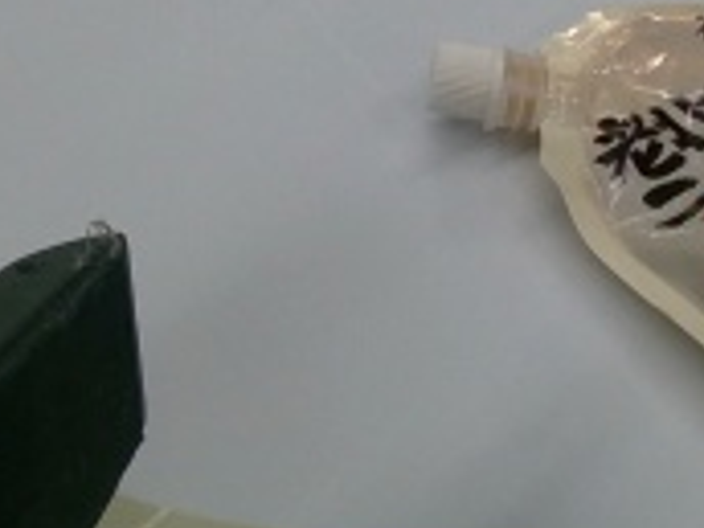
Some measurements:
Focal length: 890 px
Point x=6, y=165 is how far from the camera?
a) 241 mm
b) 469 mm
a) 241 mm
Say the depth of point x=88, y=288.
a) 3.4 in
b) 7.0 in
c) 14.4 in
a) 3.4 in
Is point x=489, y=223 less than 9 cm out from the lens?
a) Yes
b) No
b) No
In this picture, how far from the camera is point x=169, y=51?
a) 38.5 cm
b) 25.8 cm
b) 25.8 cm
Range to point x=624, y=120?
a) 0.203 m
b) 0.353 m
a) 0.203 m
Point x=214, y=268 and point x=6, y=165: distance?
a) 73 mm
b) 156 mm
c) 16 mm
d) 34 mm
a) 73 mm
